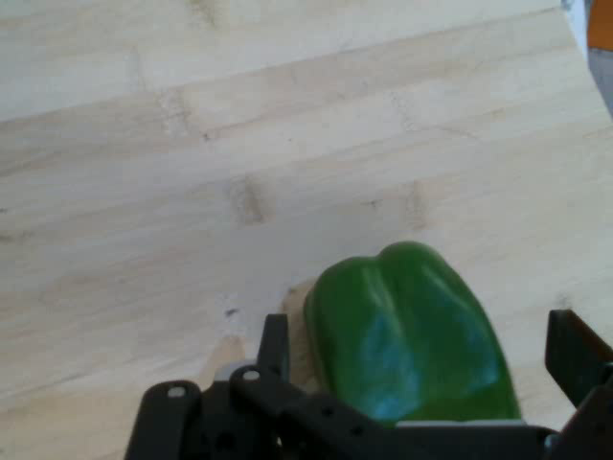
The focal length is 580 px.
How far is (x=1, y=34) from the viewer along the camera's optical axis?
25.0 centimetres

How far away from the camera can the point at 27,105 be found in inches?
9.57

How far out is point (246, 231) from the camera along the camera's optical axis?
0.246m

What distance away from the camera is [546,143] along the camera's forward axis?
28.5cm

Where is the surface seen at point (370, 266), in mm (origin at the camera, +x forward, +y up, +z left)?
(202, -13, -22)

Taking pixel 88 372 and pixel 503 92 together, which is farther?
pixel 503 92

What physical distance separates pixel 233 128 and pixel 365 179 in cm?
6.4

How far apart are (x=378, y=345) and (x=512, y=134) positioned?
15.0 centimetres

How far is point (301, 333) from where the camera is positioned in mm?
238

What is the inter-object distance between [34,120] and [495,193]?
0.206 metres

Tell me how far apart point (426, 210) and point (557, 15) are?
0.447 ft

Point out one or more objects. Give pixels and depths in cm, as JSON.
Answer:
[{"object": "bare board", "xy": [287, 145], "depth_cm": 26.0}, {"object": "pepper", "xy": [383, 307], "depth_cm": 19.1}]

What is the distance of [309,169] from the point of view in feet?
0.851

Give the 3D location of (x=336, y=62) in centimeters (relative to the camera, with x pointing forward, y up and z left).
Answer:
(27.7, 7.9, -1.4)

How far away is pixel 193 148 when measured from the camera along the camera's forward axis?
0.252m

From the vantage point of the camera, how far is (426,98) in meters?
0.280
